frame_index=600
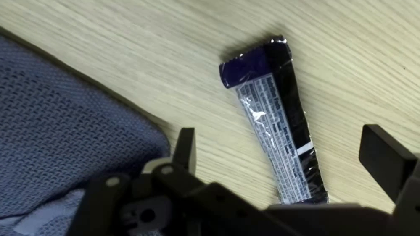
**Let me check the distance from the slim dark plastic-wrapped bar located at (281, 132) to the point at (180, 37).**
Taking depth into account, the slim dark plastic-wrapped bar located at (281, 132) and the point at (180, 37) are 0.091 m apart.

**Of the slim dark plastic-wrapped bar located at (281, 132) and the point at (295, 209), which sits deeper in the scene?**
Seen from the camera, of the slim dark plastic-wrapped bar located at (281, 132) and the point at (295, 209) the further one is the slim dark plastic-wrapped bar located at (281, 132).

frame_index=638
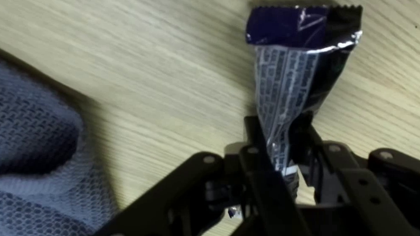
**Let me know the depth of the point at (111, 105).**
The scene depth at the point at (111, 105) is 0.175 m.

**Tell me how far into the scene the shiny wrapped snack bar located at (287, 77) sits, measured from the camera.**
From the look of it, the shiny wrapped snack bar located at (287, 77) is 0.128 m from the camera.

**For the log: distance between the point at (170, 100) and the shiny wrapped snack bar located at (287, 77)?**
The real-world distance between the point at (170, 100) and the shiny wrapped snack bar located at (287, 77) is approximately 0.069 m.

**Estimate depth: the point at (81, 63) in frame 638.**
The distance from the camera to the point at (81, 63) in frame 638 comes out to 0.157 m.

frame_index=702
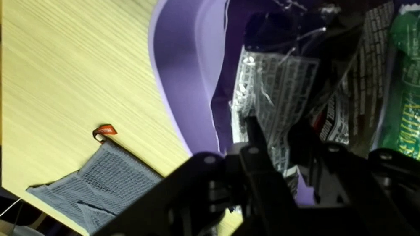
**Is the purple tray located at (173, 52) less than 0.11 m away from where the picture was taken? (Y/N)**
N

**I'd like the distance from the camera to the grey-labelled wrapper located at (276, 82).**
Seen from the camera, the grey-labelled wrapper located at (276, 82) lies at a depth of 0.132 m.

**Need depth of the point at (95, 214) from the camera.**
From the viewpoint of this photo, the point at (95, 214) is 0.497 m away.

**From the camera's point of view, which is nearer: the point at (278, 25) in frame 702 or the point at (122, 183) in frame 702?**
Between the point at (122, 183) in frame 702 and the point at (278, 25) in frame 702, the nearer to the camera turns out to be the point at (278, 25) in frame 702.

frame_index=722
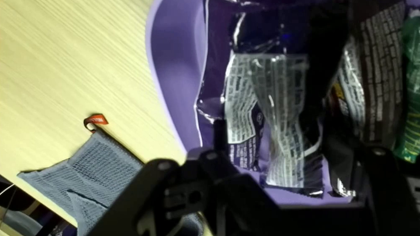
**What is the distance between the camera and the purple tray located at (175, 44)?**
The scene depth at the purple tray located at (175, 44) is 0.192 m.

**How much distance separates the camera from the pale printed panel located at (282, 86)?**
Looking through the camera, the pale printed panel located at (282, 86) is about 0.130 m away.

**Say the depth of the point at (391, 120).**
The scene depth at the point at (391, 120) is 0.137 m.

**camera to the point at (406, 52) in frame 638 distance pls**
The point at (406, 52) in frame 638 appears at a camera distance of 0.143 m.

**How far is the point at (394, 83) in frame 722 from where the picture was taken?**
The scene depth at the point at (394, 83) in frame 722 is 0.131 m.

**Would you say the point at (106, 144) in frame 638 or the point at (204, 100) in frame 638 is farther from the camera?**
Ranking the point at (106, 144) in frame 638 and the point at (204, 100) in frame 638 by depth, the farther comes out as the point at (106, 144) in frame 638.

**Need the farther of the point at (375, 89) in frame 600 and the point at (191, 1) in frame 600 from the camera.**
Between the point at (375, 89) in frame 600 and the point at (191, 1) in frame 600, the greater distance from the camera belongs to the point at (375, 89) in frame 600.

